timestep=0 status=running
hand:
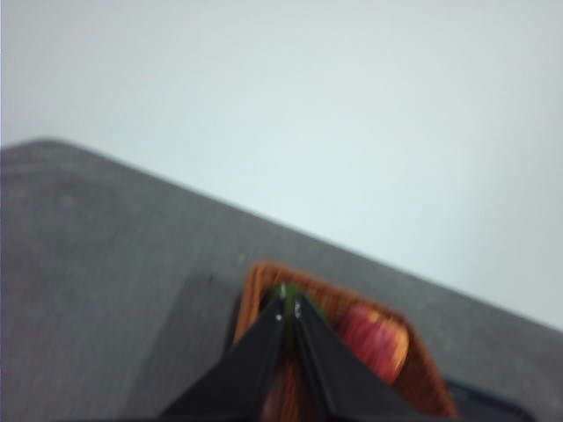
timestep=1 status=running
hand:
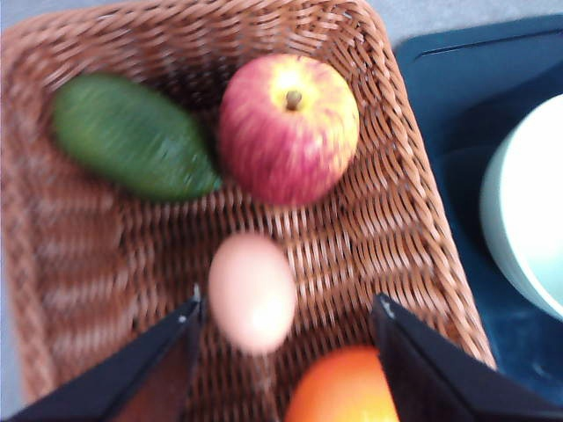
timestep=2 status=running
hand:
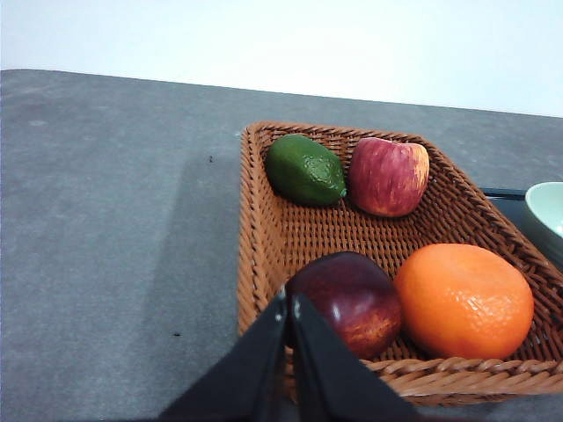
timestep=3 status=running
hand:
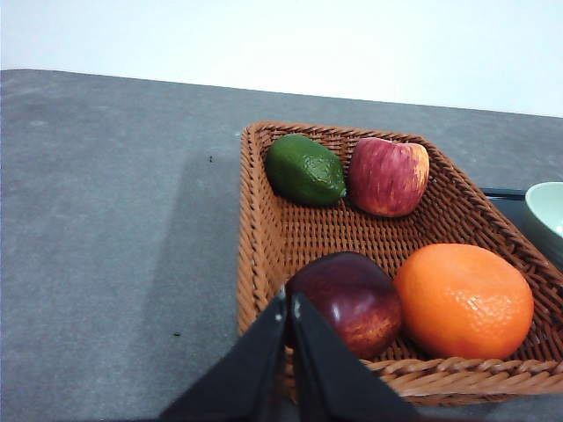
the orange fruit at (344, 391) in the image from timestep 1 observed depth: 17.7 cm
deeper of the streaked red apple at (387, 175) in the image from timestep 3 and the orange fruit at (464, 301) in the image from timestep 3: the streaked red apple
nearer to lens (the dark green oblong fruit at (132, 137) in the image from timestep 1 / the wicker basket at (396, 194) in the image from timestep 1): the dark green oblong fruit
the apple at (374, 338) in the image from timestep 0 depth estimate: 36.8 cm
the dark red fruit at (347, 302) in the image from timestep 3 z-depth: 19.9 cm
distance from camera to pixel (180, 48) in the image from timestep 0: 66.2 cm
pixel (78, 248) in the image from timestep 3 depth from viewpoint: 30.8 cm
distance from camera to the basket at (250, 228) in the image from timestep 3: 24.5 cm
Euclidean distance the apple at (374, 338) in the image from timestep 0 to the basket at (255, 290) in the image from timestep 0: 11.8 cm
